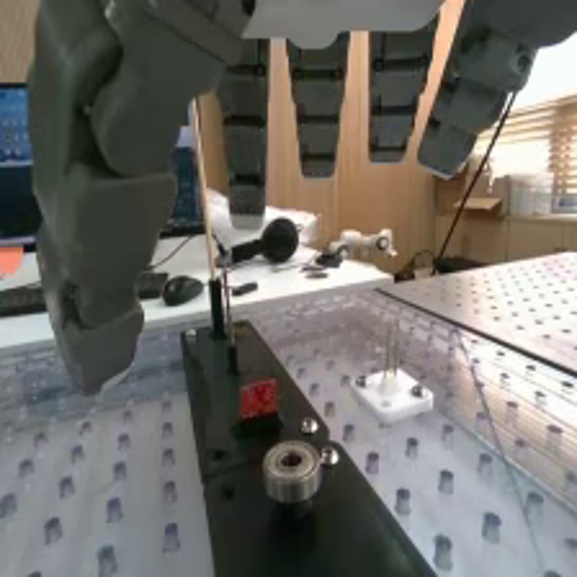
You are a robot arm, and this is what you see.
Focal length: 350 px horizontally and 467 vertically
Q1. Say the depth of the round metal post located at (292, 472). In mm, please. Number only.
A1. 138

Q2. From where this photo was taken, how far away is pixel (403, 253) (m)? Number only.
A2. 3.249

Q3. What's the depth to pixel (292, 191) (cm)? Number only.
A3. 277.6

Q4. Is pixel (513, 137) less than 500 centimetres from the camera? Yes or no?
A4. yes

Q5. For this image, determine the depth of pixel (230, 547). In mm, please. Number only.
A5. 131

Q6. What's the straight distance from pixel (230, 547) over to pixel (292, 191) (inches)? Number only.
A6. 107.1

